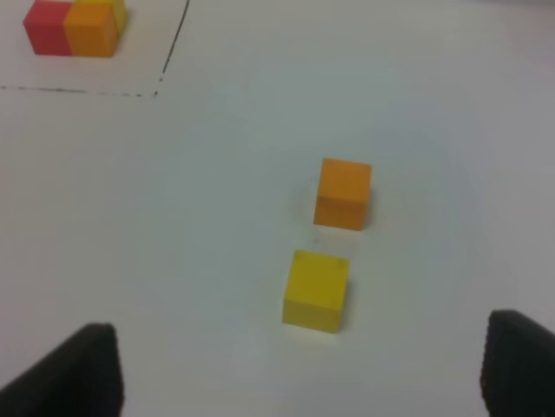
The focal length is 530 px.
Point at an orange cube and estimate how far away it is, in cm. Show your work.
Location: (343, 188)
Endpoints: (339, 226), (349, 161)
Span in the image = sqrt((349 - 339)^2 + (226 - 161)^2) = 66 px
Physical span: about 5.4 cm
Distance = focal length * physical span / span in the image = 530 * 5.4 / 66 = 43.4 cm
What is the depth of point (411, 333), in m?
0.384
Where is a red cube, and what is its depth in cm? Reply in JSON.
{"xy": [43, 23], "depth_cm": 56.4}
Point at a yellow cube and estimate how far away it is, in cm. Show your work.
Location: (316, 286)
Endpoints: (308, 327), (323, 255)
Span in the image = sqrt((323 - 308)^2 + (327 - 255)^2) = 74 px
Physical span: about 5.3 cm
Distance = focal length * physical span / span in the image = 530 * 5.3 / 74 = 38.0 cm
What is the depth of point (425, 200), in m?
0.465
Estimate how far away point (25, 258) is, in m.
0.419
